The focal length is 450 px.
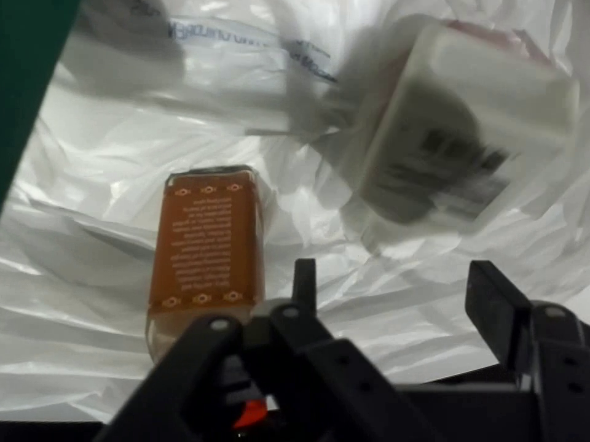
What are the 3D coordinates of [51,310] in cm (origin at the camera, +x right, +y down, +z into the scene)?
(-10.9, 4.0, 20.7)

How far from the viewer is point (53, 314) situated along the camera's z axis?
0.206 metres

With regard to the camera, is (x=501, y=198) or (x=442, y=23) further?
(x=501, y=198)

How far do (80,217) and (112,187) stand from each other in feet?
0.112

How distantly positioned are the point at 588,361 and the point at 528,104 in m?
0.096

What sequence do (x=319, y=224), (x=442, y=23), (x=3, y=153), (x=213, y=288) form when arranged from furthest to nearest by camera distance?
(x=319, y=224), (x=213, y=288), (x=442, y=23), (x=3, y=153)

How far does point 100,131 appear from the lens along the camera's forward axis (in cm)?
19.2

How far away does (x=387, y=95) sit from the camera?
17.4 centimetres

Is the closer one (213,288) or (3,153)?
(3,153)

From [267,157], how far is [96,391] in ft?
0.419

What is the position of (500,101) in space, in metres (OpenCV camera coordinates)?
(0.071, -0.041, 0.154)

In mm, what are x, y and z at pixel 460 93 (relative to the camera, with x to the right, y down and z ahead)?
(57, -44, 153)

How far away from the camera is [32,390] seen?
190mm

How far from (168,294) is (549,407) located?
0.139 metres

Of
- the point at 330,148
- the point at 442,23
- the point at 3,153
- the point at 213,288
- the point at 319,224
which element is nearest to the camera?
the point at 3,153

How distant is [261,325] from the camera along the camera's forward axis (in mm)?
125

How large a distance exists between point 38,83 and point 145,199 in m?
0.130

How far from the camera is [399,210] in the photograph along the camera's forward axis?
206 mm

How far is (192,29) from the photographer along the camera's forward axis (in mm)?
153

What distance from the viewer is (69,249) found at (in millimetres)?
240

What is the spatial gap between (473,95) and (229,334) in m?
0.113

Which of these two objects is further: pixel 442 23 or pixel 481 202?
pixel 481 202

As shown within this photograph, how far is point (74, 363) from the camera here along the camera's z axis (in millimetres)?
197
